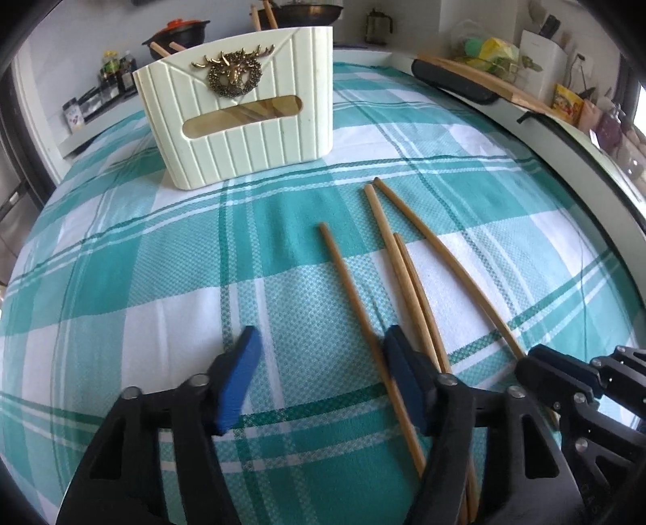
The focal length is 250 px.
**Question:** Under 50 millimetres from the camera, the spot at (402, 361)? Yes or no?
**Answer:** No

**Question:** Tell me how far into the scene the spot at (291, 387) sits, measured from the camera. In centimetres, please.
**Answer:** Its depth is about 10.9 centimetres.

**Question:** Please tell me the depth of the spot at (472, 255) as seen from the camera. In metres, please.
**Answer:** That's 0.152 metres.

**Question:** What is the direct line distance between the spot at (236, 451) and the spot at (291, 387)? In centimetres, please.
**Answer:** Roughly 4.4 centimetres.

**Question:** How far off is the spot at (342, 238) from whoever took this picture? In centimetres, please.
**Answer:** Close to 16.1 centimetres.

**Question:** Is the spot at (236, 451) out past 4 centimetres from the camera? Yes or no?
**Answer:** Yes

